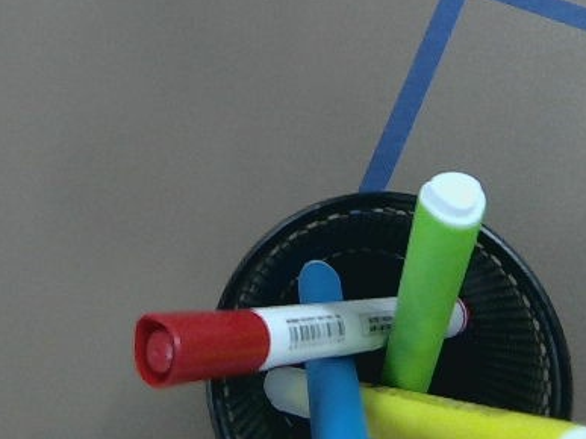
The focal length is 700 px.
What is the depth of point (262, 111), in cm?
29.5
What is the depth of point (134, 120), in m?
0.301
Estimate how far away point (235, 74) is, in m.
0.301
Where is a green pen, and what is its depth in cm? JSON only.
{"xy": [451, 202], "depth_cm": 16.1}
